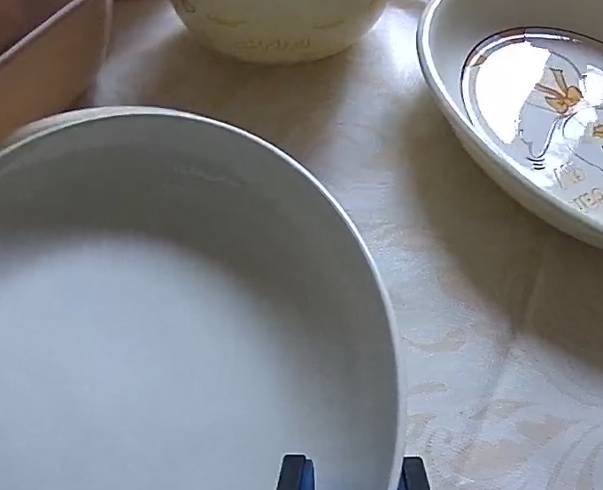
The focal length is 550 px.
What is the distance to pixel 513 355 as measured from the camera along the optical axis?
0.532ft

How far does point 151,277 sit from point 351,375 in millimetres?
73

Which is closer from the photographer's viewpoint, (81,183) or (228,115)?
(81,183)

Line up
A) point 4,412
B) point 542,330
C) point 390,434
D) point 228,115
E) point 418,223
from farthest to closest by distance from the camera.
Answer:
point 228,115 > point 418,223 > point 542,330 > point 4,412 > point 390,434

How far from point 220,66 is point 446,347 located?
157mm

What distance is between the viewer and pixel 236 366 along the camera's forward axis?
0.153m

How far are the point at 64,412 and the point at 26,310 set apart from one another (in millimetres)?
38

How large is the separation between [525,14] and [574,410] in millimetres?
200

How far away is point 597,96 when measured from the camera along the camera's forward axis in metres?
0.226

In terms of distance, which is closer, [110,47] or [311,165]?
[311,165]

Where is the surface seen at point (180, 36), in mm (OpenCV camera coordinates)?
(-60, -104, 250)

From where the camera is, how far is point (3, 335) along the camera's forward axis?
15.8 cm

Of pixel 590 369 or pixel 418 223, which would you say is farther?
pixel 418 223

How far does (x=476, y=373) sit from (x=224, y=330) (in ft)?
0.259

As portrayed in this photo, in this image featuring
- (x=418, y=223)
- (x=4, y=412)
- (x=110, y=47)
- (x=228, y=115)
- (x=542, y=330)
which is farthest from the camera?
(x=110, y=47)

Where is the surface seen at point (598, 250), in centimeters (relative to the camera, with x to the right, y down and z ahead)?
(11.1, -0.1, 18.4)

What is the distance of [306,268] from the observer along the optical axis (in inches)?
6.01

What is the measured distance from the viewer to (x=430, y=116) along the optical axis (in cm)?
21.6

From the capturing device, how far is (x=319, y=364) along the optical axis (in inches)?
5.65

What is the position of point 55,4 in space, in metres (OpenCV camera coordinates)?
(-0.129, -0.130, 0.244)

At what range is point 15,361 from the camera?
155 mm

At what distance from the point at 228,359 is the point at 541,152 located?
149 mm

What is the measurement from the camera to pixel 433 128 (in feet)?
0.697
